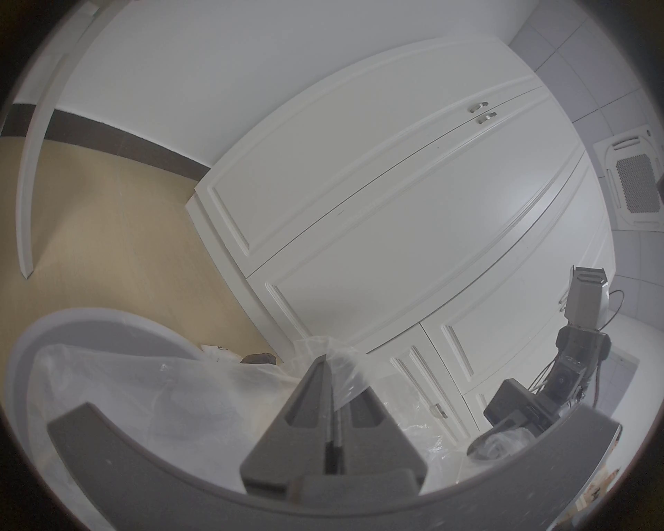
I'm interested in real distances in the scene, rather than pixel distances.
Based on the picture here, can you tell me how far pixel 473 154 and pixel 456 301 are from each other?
1.470 feet

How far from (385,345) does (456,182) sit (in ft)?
1.688

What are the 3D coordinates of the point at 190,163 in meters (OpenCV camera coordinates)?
(-0.620, -0.449, 0.588)

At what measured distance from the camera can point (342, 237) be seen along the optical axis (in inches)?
18.74

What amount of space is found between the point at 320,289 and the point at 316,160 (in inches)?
14.44

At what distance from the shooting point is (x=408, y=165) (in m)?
0.430

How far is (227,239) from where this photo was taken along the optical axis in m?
0.522

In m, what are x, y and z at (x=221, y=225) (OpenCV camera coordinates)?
(-0.359, -0.133, 0.519)

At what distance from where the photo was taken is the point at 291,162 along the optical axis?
18.55 inches

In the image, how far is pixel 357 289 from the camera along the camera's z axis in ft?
1.593

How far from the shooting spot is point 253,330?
0.537 m

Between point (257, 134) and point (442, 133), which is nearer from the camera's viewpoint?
point (442, 133)

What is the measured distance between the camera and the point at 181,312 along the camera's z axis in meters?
0.345

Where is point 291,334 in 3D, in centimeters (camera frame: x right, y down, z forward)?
(-12.4, 21.2, 52.5)

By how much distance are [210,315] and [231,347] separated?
10.4 centimetres

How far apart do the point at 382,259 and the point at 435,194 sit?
0.238 m

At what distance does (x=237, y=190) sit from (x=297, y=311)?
0.423 metres

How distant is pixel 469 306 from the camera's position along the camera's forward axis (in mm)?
444

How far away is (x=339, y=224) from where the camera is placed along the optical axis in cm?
47.3
